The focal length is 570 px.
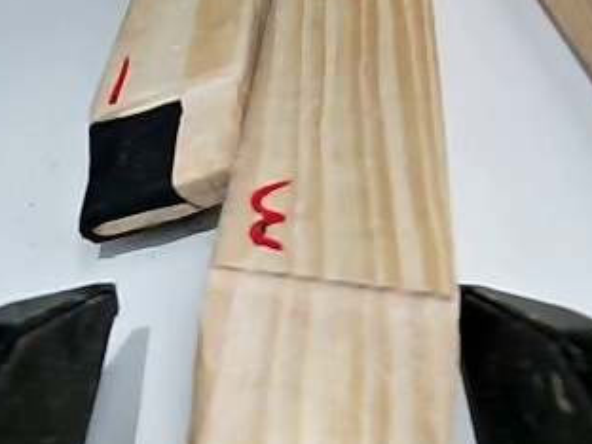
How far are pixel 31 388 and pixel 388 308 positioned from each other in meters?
0.049

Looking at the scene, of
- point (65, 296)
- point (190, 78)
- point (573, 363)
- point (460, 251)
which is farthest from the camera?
point (190, 78)

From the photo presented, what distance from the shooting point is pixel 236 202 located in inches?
3.99

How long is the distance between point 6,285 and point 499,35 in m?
0.137

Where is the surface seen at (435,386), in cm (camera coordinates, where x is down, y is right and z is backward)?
(2.2, 1.9, -7.6)

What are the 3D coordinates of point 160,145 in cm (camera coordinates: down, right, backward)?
(-1.7, -3.0, -12.7)

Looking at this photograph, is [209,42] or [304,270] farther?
[209,42]

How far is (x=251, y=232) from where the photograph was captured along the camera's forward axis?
0.316 feet

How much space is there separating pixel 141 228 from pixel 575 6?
0.116 m

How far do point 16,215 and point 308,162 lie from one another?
8.4cm

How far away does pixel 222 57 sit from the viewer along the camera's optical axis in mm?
135

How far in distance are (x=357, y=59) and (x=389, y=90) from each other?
0.039ft

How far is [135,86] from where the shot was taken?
0.455 feet

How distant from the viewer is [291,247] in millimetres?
93

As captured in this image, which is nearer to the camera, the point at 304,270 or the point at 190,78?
the point at 304,270

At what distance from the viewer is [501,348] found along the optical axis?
0.081 meters

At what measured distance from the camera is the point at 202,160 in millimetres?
121

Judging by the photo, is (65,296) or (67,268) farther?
(67,268)

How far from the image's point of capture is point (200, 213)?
13.4cm

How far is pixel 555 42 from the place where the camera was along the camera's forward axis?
0.485 ft

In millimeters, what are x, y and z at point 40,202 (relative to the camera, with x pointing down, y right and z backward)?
(-5, -66, -148)

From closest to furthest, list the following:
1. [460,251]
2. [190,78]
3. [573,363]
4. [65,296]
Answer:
[573,363], [65,296], [460,251], [190,78]

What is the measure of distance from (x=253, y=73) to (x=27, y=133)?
0.079 metres
